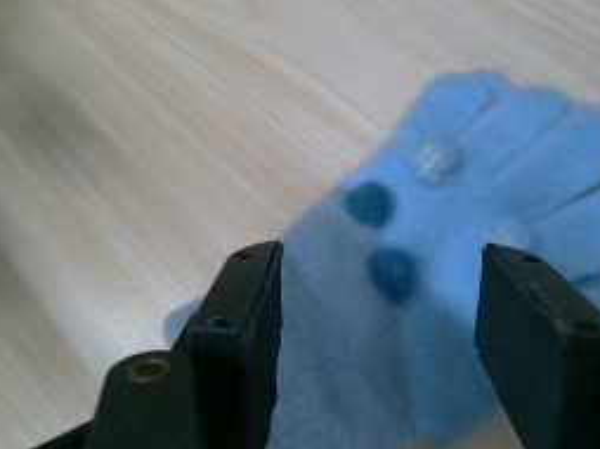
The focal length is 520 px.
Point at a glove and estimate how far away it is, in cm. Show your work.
Position in the image: (468, 218)
Opposite edges: (359, 166), (486, 417)
Span in the image = √((486 - 359)² + (417 - 166)²) = 281 px
True span ≈ 7.6 cm
Distance from the camera = focal length · true span / span in the image = 520 · 7.6 / 281 = 14.1 cm
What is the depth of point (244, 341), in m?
0.07
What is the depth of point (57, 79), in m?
0.21
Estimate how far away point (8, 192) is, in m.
0.20
